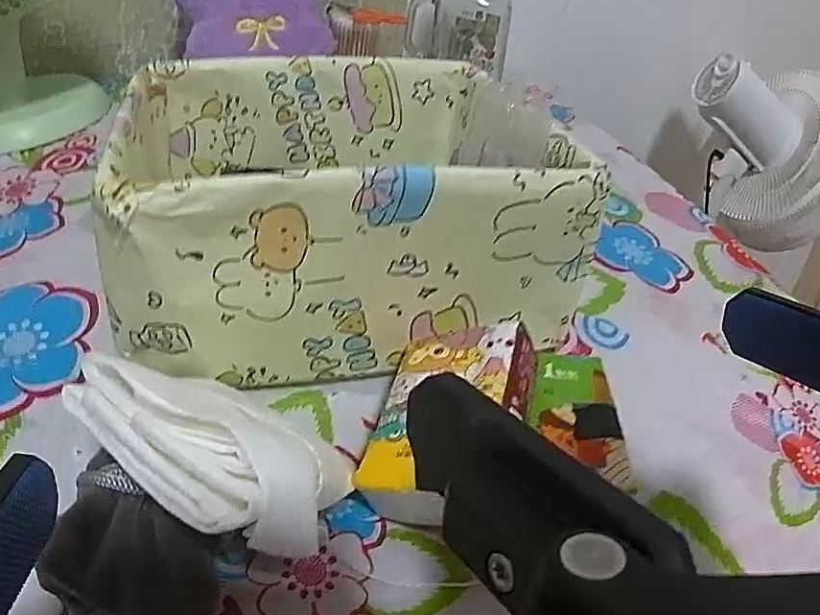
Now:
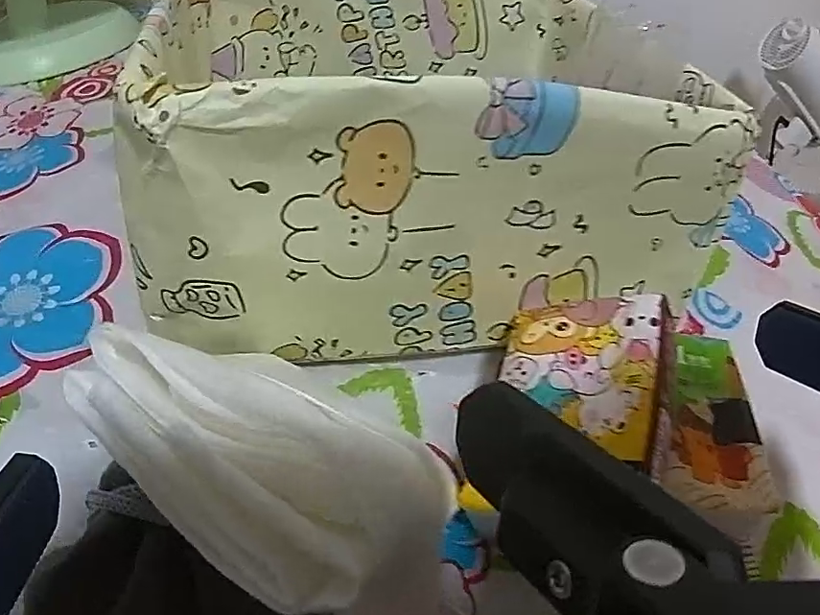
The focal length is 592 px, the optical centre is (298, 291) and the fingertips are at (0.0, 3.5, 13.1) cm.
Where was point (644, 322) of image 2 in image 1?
[501, 344]
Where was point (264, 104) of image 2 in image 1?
[196, 197]
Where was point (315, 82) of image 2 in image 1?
[231, 181]
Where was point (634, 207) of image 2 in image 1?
[497, 254]
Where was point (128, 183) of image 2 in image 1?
[104, 254]
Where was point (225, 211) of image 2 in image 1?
[173, 273]
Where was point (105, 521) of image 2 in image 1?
[92, 492]
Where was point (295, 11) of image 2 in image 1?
[237, 99]
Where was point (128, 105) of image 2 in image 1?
[102, 200]
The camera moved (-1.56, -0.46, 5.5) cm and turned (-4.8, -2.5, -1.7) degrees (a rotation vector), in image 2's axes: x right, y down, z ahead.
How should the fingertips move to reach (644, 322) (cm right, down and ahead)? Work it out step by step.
Match in image 1: (501, 344)
Lens distortion: too large to triangulate
Depth by eye ≈ 14.4 cm
Right of the camera ≈ 9.6 cm
Down from the camera ≈ 0.9 cm
From the fingertips = (right, down, depth) - fingertips = (9.6, 0.9, 14.4) - (0.0, 3.5, 13.1) = (9.6, -2.6, 1.3) cm
Would the fingertips close on that exact spot? no
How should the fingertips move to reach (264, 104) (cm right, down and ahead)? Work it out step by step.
Match in image 1: (196, 197)
Lens distortion: too large to triangulate
Depth by eye ≈ 12.4 cm
Right of the camera ≈ -0.8 cm
Down from the camera ≈ -4.1 cm
From the fingertips = (right, down, depth) - fingertips = (-0.8, -4.1, 12.4) - (0.0, 3.5, 13.1) = (-0.8, -7.6, -0.7) cm
Would the fingertips close on that exact spot? no
